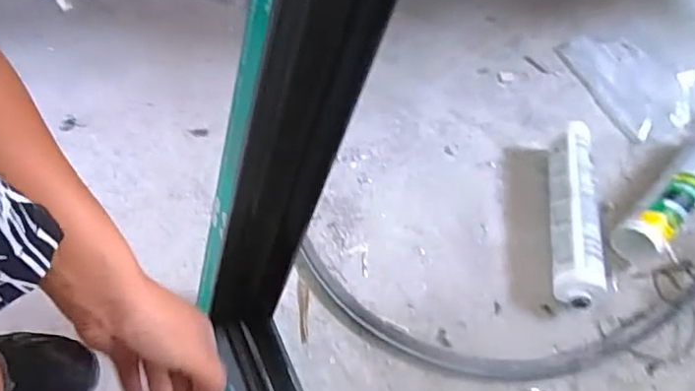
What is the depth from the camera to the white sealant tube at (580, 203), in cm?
65.1
